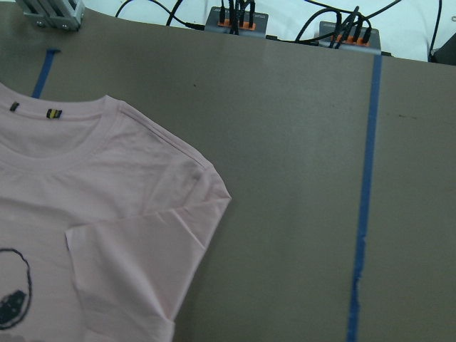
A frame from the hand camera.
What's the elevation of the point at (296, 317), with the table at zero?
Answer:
Roughly 0.0 inches
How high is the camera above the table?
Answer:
Roughly 14.2 inches
